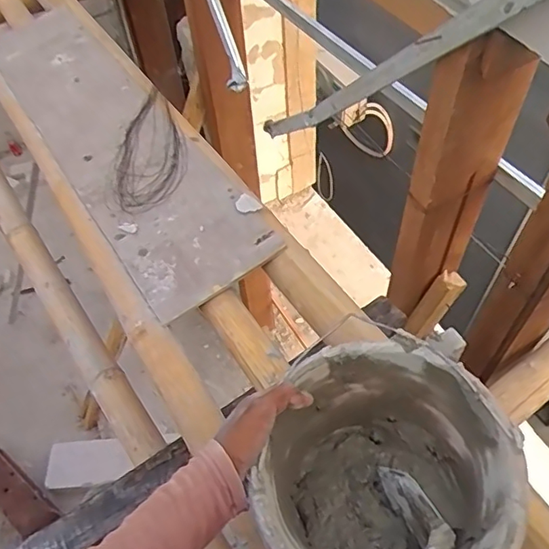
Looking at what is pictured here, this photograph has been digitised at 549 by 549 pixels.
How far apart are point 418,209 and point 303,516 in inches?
18.13

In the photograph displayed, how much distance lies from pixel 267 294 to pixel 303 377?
4.792 feet

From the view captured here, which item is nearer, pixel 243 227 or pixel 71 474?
pixel 243 227

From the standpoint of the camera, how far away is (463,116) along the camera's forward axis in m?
0.641

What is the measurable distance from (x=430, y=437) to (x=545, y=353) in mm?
292

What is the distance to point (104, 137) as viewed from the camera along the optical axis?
101.0 centimetres

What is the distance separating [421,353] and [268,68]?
1.975 meters

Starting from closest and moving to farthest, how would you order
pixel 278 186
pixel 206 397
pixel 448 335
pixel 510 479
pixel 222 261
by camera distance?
pixel 510 479, pixel 206 397, pixel 222 261, pixel 448 335, pixel 278 186

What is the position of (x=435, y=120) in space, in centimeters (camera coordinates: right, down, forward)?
(19.9, -19.1, 65.8)

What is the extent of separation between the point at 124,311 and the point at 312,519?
38.1 cm

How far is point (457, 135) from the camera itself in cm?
66.6

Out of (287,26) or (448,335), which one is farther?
(287,26)

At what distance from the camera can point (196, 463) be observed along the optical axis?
465mm

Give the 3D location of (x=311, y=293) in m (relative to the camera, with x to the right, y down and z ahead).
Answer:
(0.051, 0.027, 0.742)

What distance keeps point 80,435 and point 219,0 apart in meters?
1.945

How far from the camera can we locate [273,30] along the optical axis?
2130 mm

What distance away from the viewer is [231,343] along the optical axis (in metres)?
0.740

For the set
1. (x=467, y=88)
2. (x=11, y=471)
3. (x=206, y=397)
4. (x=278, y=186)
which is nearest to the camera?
(x=467, y=88)

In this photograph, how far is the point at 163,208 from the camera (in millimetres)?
853

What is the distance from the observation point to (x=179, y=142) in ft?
3.012

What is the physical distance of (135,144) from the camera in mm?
925

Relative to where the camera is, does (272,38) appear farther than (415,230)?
Yes

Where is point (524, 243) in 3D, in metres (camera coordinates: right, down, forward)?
(0.289, -0.036, 0.614)
